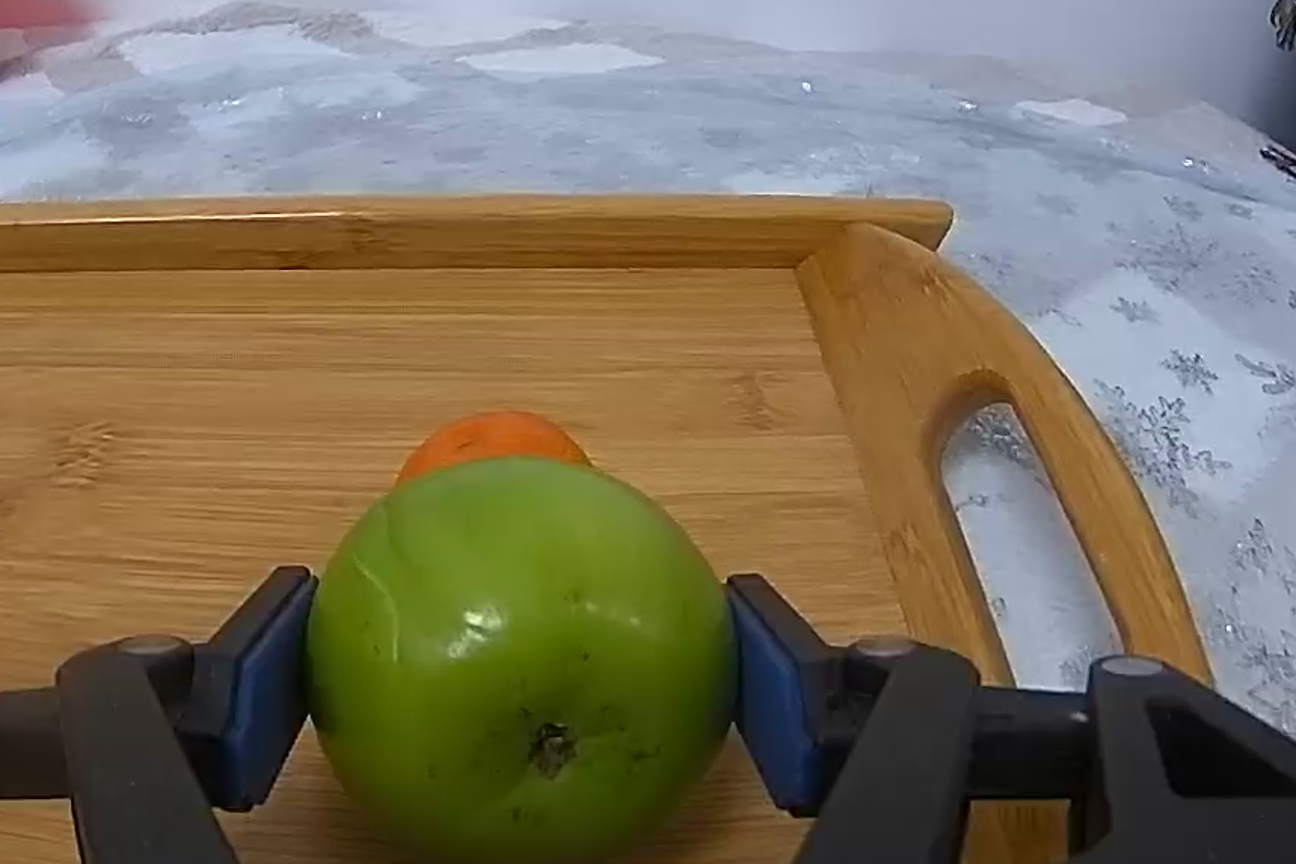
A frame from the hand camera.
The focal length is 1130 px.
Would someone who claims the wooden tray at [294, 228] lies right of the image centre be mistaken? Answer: yes
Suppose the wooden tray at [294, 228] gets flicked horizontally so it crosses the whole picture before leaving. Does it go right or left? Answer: right
